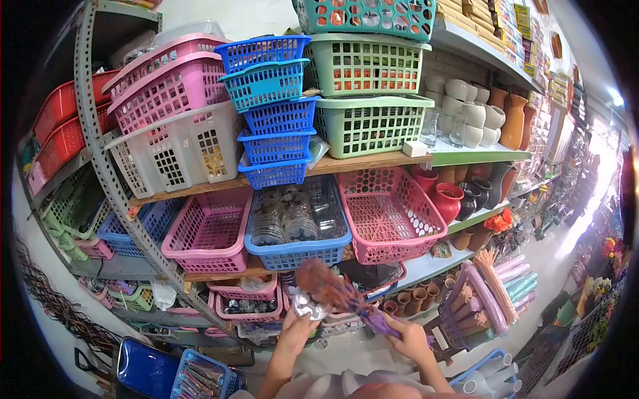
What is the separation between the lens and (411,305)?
1.173m

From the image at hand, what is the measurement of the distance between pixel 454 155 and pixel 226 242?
91.3cm

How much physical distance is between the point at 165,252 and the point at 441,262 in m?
1.320

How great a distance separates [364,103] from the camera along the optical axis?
0.359 m

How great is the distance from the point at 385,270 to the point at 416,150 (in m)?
0.529

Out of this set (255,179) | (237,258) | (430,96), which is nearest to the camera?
(255,179)

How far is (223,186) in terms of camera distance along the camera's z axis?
1.331ft

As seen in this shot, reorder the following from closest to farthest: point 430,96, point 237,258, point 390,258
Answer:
point 237,258, point 390,258, point 430,96

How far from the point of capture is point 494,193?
2.521 feet

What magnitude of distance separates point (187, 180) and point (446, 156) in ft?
2.500

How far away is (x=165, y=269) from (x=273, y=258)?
0.365 meters

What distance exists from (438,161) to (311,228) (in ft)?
1.571

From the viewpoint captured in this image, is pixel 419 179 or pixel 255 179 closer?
pixel 255 179

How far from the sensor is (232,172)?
0.389 metres

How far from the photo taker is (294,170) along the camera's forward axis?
0.359 meters

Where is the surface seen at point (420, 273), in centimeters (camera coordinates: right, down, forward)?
(53.1, 41.8, 98.3)

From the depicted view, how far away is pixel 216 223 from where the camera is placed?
2.651 feet

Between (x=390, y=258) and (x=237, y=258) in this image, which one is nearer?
(x=237, y=258)

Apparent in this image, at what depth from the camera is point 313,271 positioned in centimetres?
40.5

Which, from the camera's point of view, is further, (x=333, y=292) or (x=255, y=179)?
(x=333, y=292)

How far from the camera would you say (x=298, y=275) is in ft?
1.365

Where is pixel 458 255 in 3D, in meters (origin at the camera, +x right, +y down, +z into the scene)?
(0.839, 0.361, 1.036)

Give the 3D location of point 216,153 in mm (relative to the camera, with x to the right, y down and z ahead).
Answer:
(-216, -88, 361)
